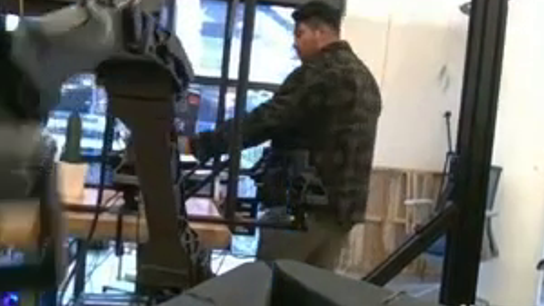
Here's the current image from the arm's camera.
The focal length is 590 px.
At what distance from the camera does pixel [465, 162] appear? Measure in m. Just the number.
0.77
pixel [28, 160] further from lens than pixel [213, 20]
No
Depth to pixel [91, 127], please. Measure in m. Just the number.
2.53
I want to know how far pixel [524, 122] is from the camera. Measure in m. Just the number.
4.09
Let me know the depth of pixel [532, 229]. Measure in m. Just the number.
4.02
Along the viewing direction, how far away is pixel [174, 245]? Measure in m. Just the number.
0.71
